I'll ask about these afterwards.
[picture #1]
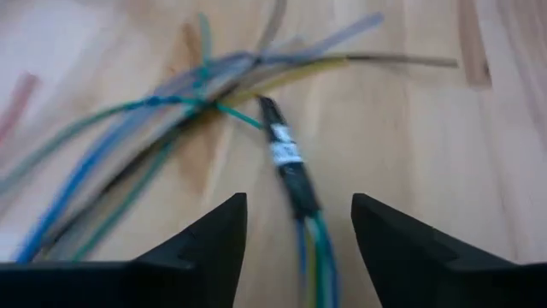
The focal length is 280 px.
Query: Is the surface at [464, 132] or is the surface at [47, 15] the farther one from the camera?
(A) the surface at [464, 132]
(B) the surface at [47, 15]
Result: (B) the surface at [47, 15]
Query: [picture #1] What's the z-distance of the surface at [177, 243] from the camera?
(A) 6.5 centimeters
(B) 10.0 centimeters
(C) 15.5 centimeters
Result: (A) 6.5 centimeters
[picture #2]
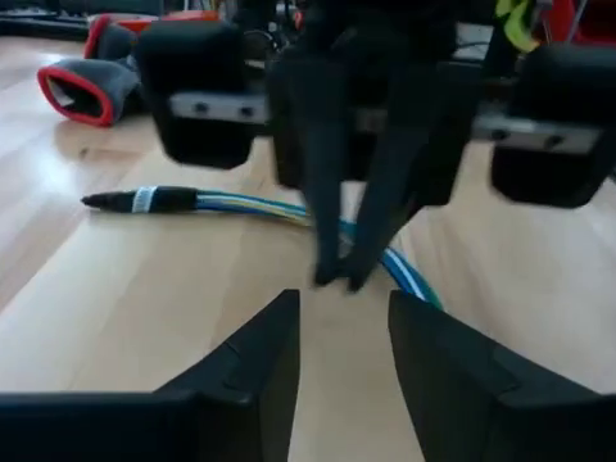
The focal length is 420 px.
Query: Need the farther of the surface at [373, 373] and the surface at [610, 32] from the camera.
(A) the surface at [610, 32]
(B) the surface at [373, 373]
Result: (A) the surface at [610, 32]
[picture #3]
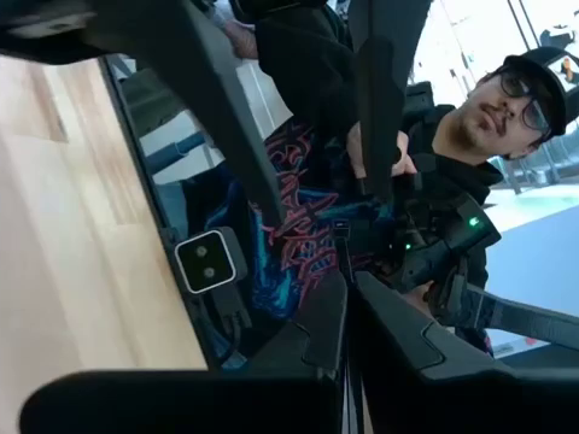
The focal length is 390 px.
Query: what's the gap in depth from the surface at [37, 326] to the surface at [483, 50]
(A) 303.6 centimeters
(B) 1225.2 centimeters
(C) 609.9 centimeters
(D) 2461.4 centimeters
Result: (A) 303.6 centimeters
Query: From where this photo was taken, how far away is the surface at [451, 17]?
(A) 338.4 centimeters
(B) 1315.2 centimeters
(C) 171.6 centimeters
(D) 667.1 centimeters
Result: (A) 338.4 centimeters
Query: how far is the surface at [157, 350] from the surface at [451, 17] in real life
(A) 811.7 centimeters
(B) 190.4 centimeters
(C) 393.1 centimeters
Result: (C) 393.1 centimeters
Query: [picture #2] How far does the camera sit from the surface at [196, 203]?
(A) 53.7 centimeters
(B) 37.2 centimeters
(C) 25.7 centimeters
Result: (C) 25.7 centimeters
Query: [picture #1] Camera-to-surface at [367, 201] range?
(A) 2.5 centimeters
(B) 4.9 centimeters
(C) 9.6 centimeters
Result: (C) 9.6 centimeters
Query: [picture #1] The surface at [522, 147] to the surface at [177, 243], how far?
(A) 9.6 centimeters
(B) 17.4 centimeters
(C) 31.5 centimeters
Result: (B) 17.4 centimeters
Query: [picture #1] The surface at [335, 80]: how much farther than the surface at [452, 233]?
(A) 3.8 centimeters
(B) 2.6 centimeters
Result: (A) 3.8 centimeters
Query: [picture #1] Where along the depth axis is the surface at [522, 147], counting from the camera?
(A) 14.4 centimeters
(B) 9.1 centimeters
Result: (A) 14.4 centimeters
